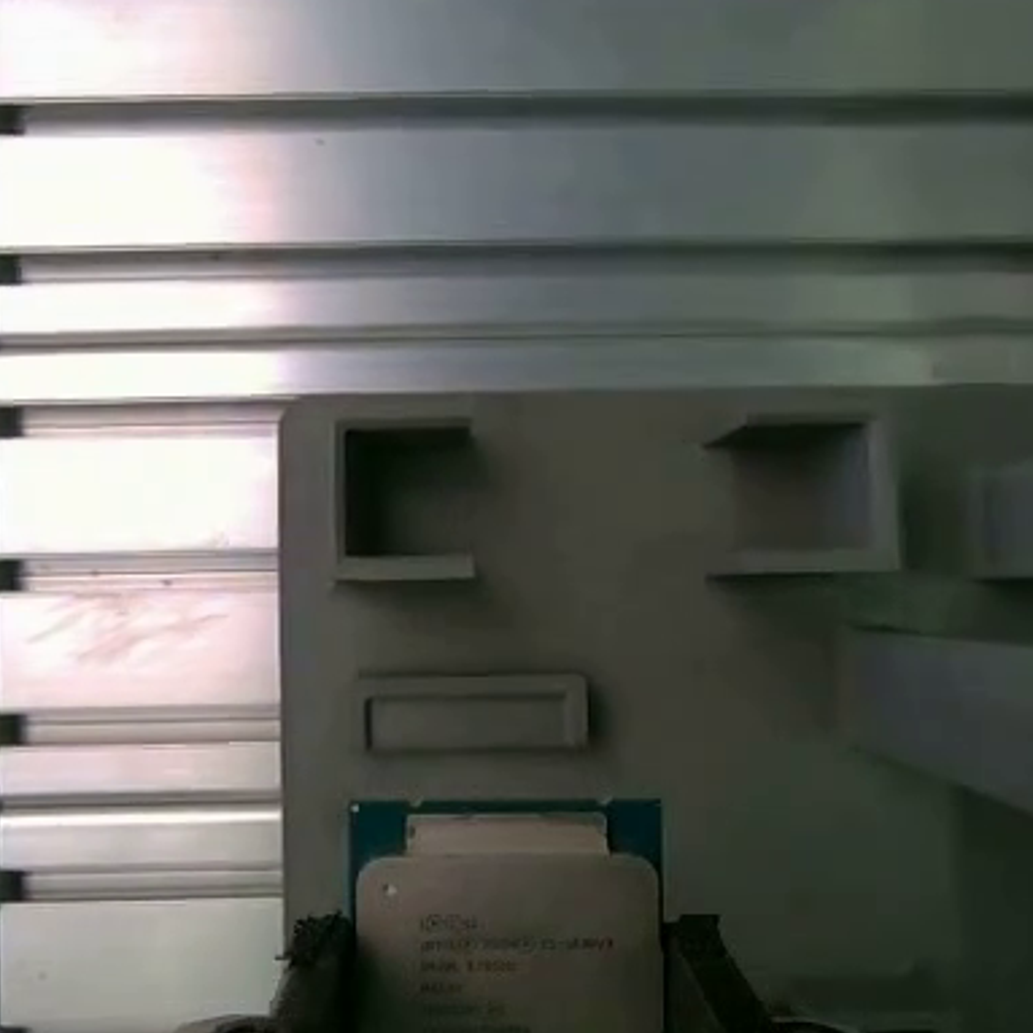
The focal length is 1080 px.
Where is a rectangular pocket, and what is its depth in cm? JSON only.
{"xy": [470, 710], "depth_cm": 25.8}
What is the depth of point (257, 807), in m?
0.27
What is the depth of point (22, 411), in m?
0.28
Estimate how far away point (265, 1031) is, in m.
0.11
